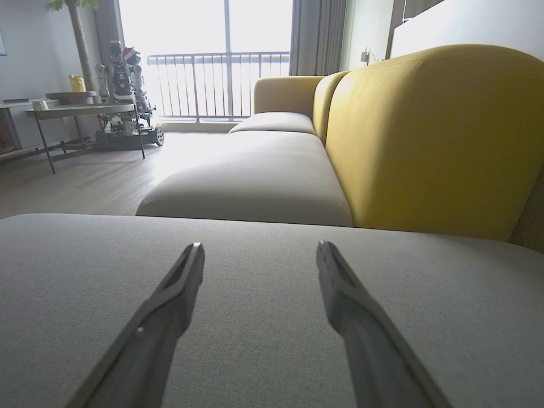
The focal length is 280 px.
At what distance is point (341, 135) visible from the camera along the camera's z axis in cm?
106.6

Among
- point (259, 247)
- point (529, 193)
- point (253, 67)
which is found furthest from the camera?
point (253, 67)

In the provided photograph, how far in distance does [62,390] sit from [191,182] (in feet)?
1.98

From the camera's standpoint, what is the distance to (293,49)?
350.7 cm

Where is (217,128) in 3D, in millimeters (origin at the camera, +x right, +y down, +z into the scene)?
(-762, -1034, 3919)

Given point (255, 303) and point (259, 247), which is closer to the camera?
point (255, 303)

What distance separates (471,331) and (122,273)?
401 millimetres

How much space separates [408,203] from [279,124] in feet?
4.62

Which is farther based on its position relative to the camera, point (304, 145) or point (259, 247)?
point (304, 145)

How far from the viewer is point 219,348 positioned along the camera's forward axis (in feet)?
0.81

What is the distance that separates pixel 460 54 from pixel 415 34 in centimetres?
98.9

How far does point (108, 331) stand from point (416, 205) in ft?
1.92

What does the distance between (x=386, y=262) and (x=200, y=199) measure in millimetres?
470

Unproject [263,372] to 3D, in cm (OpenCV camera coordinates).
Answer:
(-0.7, 14.5, 23.0)

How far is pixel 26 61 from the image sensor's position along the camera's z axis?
252.7 cm

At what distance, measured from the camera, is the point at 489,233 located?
59.6 cm

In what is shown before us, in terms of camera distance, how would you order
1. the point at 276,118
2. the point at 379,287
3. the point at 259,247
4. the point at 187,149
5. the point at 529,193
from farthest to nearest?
the point at 187,149 → the point at 276,118 → the point at 529,193 → the point at 259,247 → the point at 379,287

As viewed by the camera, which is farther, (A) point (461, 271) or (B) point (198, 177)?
(B) point (198, 177)

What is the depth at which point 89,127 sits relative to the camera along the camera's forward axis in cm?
292.5

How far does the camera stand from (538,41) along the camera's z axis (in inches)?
23.66

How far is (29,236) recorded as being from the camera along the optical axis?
44.3cm

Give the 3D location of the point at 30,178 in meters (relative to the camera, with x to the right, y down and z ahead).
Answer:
(-1.802, -0.194, 1.962)

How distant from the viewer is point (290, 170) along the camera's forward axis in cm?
87.6
